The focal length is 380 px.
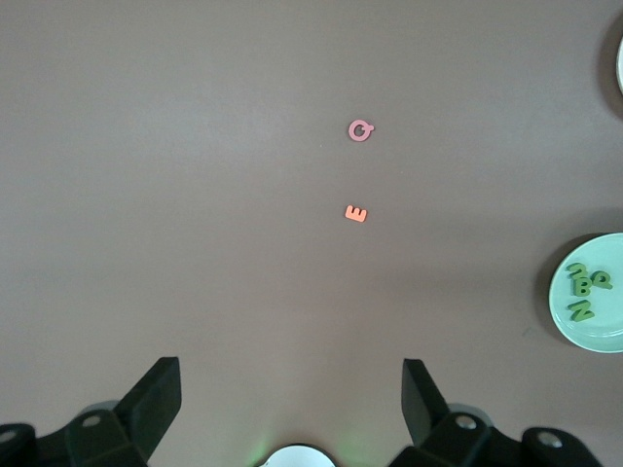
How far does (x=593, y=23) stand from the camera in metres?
0.548

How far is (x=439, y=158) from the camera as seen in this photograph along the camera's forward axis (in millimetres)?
599

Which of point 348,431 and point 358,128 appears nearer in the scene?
point 358,128

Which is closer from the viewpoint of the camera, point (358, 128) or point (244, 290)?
point (358, 128)

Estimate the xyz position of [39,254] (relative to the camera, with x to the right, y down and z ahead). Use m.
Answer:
(-0.501, 0.031, 0.681)

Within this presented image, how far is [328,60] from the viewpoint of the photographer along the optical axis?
1.917ft

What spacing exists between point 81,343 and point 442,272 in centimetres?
67.6

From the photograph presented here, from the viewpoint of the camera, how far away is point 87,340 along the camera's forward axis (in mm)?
705

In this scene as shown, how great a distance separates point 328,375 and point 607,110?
2.035 ft

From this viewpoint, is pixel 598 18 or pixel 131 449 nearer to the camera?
pixel 131 449

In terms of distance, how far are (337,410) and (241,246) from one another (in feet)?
1.144

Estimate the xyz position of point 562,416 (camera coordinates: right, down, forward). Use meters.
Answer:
(0.439, 0.319, 0.664)

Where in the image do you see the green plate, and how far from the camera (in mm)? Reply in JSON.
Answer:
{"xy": [594, 326], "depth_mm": 625}

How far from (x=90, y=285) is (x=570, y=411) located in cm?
89.1

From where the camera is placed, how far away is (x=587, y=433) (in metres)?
0.666

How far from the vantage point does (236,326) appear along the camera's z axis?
0.678 m

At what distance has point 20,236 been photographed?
0.677 m

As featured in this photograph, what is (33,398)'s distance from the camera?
2.420 ft
